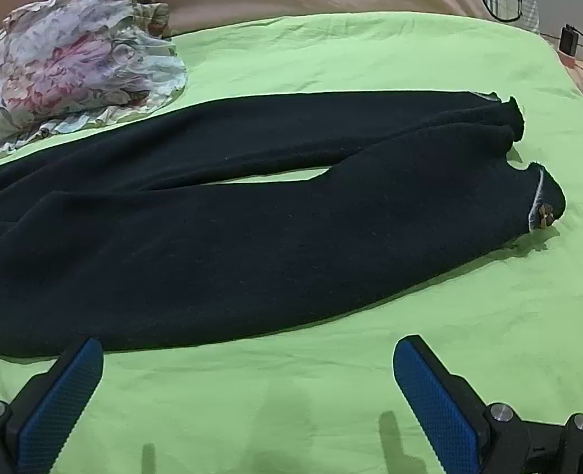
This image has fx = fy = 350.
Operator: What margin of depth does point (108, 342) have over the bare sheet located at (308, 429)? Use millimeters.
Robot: 39 mm
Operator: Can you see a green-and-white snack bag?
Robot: No
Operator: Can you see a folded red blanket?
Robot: No
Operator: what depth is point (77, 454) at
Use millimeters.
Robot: 132 mm
